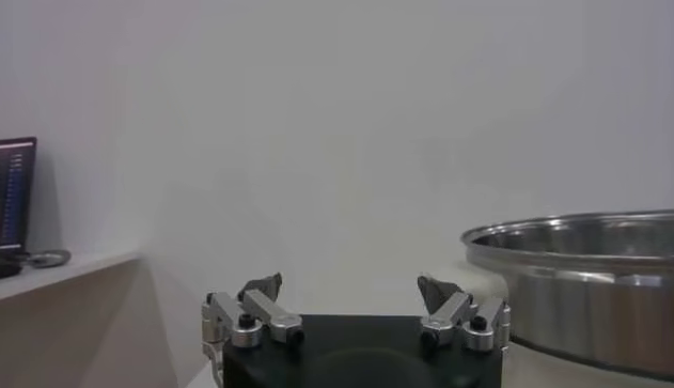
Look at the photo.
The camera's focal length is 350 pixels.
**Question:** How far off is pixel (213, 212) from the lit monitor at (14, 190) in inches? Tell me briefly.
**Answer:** About 15.2 inches.

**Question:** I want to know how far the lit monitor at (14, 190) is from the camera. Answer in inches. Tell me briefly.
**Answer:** Close to 27.0 inches.

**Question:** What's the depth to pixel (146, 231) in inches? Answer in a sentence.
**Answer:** It's roughly 28.3 inches from the lens.

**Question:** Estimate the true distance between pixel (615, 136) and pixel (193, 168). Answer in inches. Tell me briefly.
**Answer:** Estimated: 32.1 inches.

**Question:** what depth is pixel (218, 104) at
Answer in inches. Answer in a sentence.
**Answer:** It's 27.6 inches away.

